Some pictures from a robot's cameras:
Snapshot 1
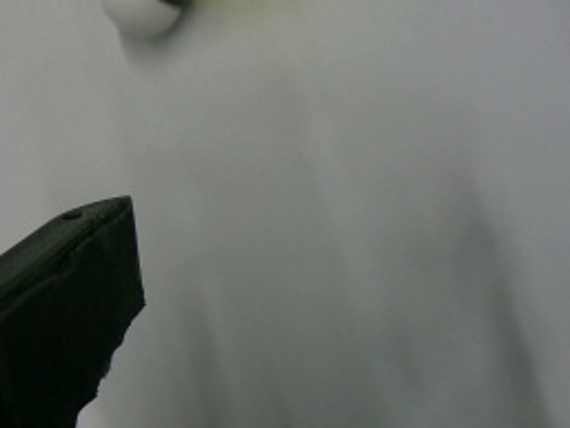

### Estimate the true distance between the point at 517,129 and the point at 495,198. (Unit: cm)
2.4

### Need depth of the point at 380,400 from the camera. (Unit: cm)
16.2

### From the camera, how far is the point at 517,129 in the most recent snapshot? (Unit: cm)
15.4

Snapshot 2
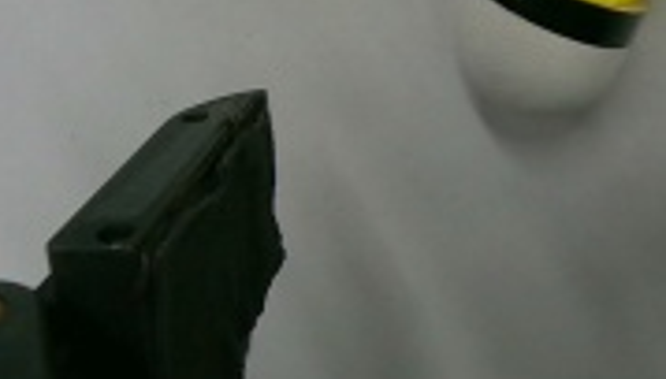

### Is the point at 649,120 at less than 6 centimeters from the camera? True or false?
False

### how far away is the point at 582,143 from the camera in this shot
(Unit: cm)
13.7

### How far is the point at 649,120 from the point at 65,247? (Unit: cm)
9.8

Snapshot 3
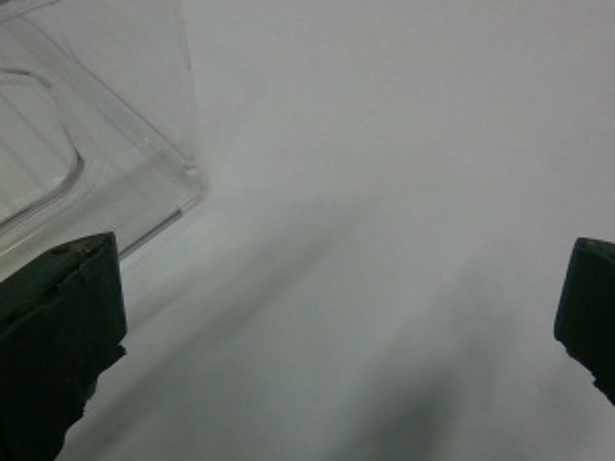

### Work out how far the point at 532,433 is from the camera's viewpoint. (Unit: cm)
11.8

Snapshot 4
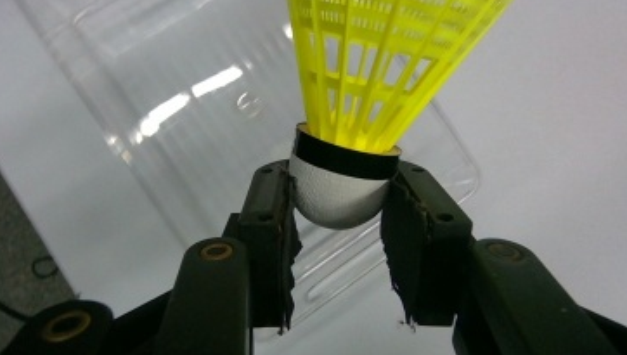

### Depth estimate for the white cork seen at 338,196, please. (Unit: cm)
9.2

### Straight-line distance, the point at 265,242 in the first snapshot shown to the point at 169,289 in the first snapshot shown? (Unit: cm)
4.0

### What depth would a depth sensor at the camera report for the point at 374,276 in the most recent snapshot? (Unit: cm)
28.1

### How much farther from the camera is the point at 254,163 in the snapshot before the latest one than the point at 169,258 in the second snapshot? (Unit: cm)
7.8

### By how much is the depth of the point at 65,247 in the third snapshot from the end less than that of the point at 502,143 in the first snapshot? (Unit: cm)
8.2

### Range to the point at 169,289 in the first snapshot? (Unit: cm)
18.1

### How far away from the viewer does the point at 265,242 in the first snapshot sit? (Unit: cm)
17.3

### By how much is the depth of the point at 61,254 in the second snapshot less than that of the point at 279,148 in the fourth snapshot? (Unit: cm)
20.4

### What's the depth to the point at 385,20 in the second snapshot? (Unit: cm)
14.7

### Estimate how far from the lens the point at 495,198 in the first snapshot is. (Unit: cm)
15.5

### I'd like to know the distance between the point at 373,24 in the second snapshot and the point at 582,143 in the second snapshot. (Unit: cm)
4.4

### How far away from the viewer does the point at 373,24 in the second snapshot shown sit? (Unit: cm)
14.8

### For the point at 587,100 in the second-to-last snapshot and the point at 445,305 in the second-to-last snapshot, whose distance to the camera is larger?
point at 587,100 in the second-to-last snapshot

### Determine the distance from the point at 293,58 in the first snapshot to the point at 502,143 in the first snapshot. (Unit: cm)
7.9

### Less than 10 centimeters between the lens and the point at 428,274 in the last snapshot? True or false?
True

